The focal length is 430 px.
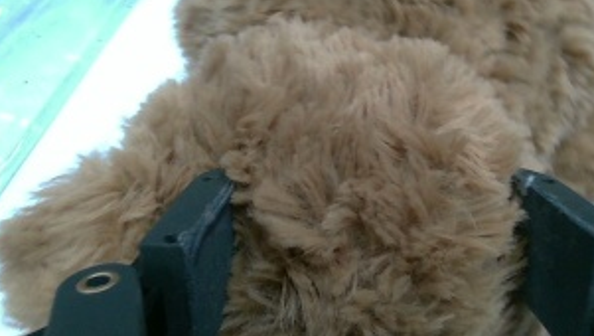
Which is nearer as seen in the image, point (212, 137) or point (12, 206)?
point (212, 137)

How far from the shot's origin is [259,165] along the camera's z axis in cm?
9.1

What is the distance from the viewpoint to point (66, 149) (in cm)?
24.0

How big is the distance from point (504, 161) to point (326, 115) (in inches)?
1.56

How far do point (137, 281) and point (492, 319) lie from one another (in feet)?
0.223

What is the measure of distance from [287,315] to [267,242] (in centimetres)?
1.5

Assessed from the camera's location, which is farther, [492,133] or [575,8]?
[575,8]

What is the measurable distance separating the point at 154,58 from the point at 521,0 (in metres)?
0.211

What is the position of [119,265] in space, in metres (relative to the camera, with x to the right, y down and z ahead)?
(-0.027, 0.015, 0.068)

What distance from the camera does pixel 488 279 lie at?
8.4 cm

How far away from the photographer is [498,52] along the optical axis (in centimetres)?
11.7

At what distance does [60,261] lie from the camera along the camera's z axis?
0.311 feet

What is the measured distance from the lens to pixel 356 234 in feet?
0.279

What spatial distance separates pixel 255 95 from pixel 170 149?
0.023 m

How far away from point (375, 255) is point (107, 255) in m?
0.056

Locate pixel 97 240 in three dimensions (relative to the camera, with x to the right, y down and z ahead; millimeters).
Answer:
(-42, 15, 94)

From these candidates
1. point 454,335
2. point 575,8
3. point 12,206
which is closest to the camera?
point 454,335

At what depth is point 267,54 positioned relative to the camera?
0.327 ft

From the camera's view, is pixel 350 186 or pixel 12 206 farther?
pixel 12 206

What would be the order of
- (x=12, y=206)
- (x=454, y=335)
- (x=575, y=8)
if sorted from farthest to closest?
(x=12, y=206), (x=575, y=8), (x=454, y=335)

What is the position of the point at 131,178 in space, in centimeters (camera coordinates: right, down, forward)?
(-3.6, 0.2, 9.8)

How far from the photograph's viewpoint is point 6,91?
0.873 feet

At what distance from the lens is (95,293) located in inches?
2.46
